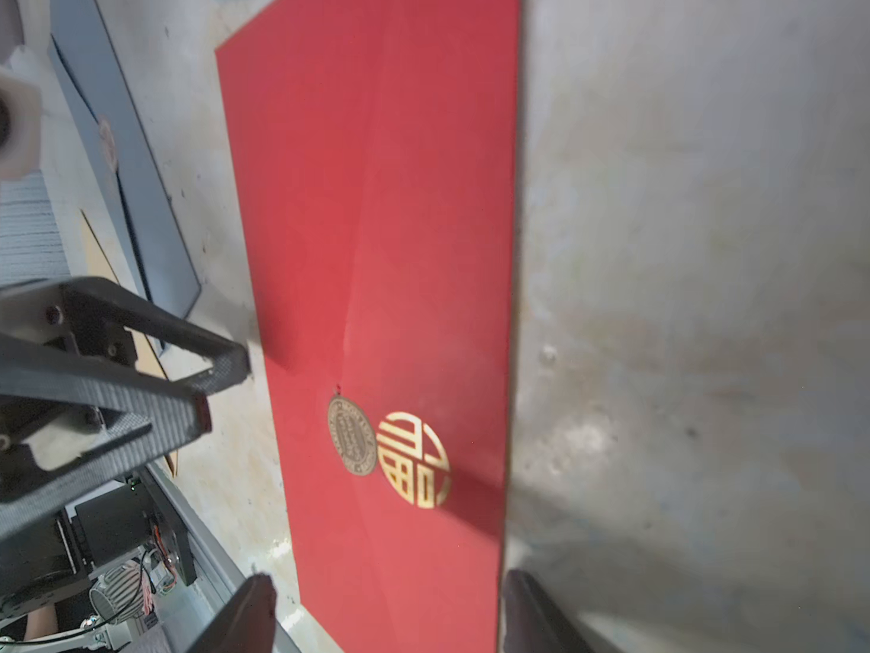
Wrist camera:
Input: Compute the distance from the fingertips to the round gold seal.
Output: 44 mm
